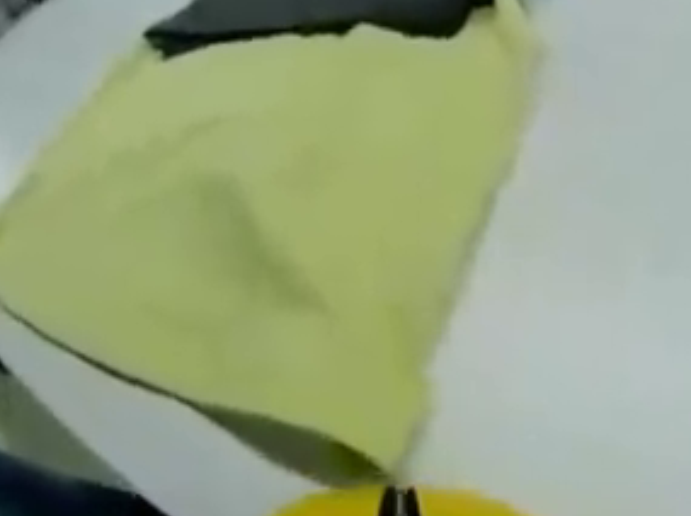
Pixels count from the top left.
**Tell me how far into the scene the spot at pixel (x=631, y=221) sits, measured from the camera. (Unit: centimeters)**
The camera is 13.8cm from the spot at pixel (x=631, y=221).

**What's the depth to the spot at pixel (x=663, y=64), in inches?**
6.8in from the camera.

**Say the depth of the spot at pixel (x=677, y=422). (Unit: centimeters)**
Estimated at 10.0cm.

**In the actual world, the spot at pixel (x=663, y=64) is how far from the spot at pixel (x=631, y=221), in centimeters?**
Straight line: 9.0cm.

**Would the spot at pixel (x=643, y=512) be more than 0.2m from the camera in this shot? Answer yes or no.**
no

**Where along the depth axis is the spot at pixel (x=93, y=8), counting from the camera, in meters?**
Maybe 0.759m.

